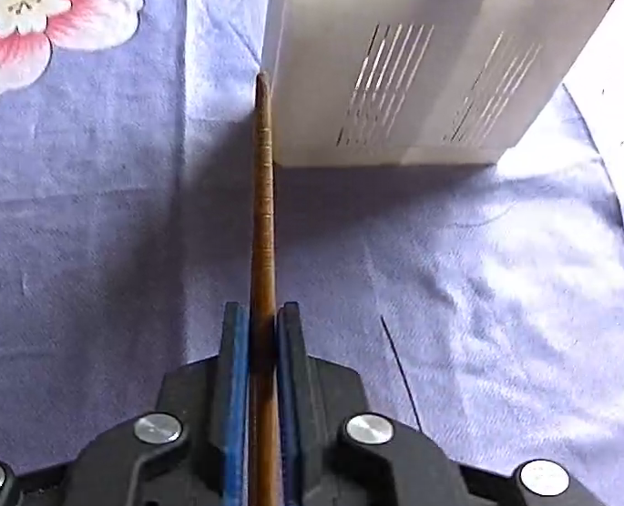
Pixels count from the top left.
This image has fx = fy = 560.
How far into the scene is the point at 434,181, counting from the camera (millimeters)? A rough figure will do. Approximately 283 millimetres.
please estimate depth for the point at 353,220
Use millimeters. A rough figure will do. Somewhere near 263 millimetres.
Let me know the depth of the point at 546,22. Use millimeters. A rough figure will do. Estimated at 197 millimetres.
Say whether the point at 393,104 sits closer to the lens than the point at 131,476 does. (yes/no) no
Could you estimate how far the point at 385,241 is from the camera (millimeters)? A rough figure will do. Roughly 261 millimetres.
